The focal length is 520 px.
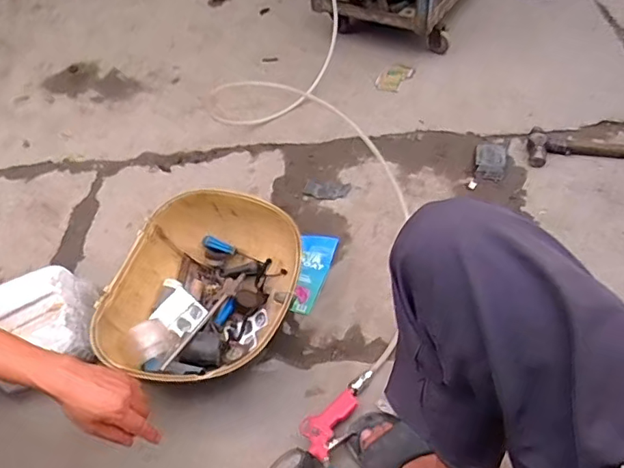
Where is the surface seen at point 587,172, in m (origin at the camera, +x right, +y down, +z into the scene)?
(0.630, -0.141, 1.162)

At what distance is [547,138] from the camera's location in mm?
1227

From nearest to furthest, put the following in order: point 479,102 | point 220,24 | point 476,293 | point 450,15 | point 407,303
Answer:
point 476,293
point 407,303
point 479,102
point 450,15
point 220,24

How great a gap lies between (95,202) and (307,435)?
0.825 metres

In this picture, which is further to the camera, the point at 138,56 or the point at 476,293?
the point at 138,56

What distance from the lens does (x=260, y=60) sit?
5.374 ft

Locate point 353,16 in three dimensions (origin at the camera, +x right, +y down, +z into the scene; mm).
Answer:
(122, -644, 1523)

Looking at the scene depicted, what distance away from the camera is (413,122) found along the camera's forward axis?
4.483ft

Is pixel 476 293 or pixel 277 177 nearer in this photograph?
pixel 476 293

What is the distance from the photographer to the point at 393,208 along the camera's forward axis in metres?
1.194

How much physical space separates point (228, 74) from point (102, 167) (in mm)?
462

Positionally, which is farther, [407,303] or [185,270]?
[185,270]

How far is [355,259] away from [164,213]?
406 mm

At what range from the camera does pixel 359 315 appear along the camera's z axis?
103.3cm

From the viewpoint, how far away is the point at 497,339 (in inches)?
17.31

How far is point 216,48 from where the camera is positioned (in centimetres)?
164.7

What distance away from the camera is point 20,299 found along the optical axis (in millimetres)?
993

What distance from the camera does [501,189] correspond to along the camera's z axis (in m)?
1.210

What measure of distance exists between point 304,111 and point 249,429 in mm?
827

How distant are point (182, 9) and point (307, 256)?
118.7 centimetres

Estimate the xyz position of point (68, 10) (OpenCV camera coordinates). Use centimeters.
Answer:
(-87.4, -80.5, 189.8)

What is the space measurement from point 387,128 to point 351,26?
454mm

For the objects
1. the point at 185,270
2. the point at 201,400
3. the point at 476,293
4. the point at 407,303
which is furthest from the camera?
the point at 185,270
